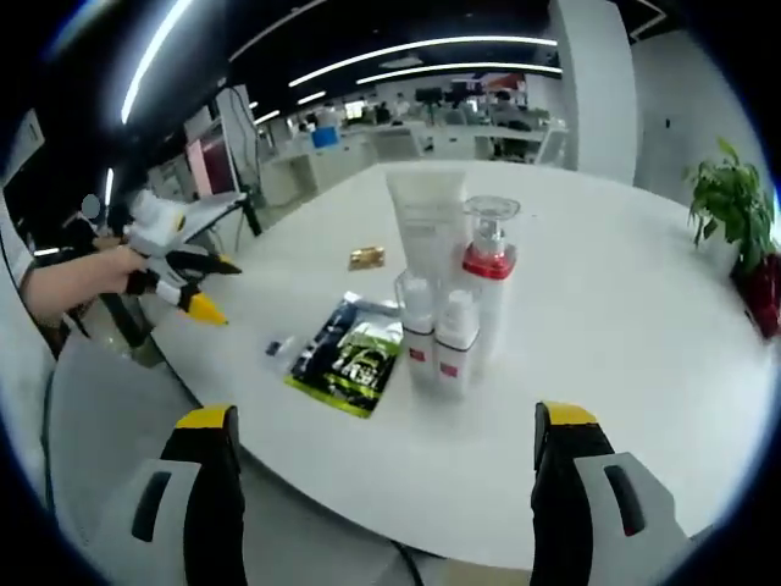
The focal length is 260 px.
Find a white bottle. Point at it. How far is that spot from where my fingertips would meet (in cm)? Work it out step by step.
Where the fingertips would meet: pixel (408, 399), depth ≈ 12.8 cm
White bottle: pixel (457, 329), depth ≈ 16.8 cm
Forward = object depth - fingertip depth = 16.8 - 12.8 = 4.0 cm
Right of the fingertips ≈ 3.6 cm
Down from the fingertips ≈ -3.2 cm
Total distance = sqrt(forward^2 + right^2 + down^2) = sqrt(4.0^2 + 3.6^2 + (-3.2)^2) = 6.3 cm
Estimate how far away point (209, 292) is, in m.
0.492
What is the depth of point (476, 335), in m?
0.182
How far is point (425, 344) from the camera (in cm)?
20.1
